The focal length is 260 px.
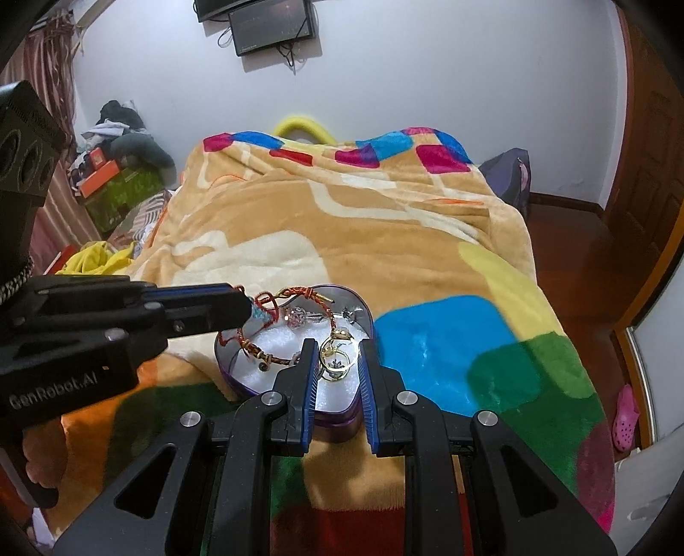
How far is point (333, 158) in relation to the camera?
643mm

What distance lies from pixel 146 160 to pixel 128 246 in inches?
34.83

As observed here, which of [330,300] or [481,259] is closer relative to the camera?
[330,300]

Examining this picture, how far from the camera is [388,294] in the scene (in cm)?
20.8

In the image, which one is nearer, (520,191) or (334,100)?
(520,191)

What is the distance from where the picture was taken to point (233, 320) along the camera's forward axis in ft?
0.38

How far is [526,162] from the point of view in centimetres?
91.5

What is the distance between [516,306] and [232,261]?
0.28 meters

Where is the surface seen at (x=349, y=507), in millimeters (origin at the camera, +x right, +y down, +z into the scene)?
(8, 111, 95)

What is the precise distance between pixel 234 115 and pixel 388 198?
1.34m

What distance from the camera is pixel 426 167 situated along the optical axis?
0.53 metres

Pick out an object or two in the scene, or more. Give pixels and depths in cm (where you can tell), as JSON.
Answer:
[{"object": "pink shoe", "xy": [626, 417]}, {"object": "bracelet", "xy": [290, 292]}, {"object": "tan blanket", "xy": [342, 223], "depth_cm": 27.9}, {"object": "purple heart-shaped jewelry box", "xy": [338, 417], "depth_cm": 11.1}]

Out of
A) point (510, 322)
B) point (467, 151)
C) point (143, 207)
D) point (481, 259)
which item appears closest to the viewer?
point (510, 322)

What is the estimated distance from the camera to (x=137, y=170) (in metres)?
1.22

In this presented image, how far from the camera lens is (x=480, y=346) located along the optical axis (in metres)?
0.16

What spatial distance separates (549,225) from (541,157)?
407 mm

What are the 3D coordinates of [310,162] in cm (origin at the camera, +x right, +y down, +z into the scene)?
(-5.8, -29.9, 60.5)

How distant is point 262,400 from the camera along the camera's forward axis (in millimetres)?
76
